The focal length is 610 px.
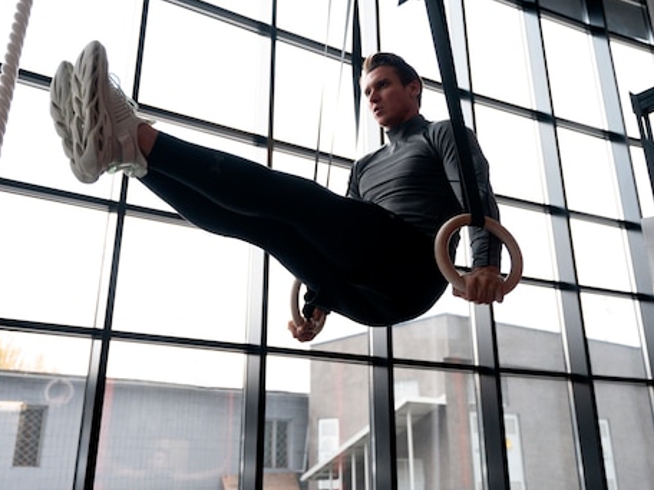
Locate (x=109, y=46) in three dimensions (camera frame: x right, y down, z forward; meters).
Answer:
(-1.15, -1.05, 3.16)

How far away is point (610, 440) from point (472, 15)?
11.0 feet

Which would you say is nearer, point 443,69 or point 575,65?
point 443,69

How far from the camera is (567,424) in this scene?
428 cm

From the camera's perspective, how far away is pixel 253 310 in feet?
10.5

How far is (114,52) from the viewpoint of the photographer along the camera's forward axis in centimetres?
316

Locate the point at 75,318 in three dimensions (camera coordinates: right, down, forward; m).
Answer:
(-1.15, 0.34, 2.73)

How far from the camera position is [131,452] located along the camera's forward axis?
8.98 ft

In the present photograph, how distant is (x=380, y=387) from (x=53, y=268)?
1891 millimetres

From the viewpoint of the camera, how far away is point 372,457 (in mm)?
3440

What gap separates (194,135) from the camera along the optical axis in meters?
3.29

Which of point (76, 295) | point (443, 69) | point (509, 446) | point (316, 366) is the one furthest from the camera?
point (509, 446)

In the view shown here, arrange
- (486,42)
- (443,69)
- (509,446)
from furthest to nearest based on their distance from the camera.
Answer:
(486,42), (509,446), (443,69)

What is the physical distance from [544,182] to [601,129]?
940 mm

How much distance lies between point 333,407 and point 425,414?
654mm

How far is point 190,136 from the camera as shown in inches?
129

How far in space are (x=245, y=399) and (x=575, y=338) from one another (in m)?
2.56

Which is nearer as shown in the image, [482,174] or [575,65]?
[482,174]

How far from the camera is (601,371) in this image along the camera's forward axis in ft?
14.8

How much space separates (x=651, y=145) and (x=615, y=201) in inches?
79.1

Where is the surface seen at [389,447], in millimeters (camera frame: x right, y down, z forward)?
(342, 1121, 3403)

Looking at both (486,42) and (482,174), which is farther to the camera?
(486,42)

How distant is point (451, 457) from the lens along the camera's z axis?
3782mm
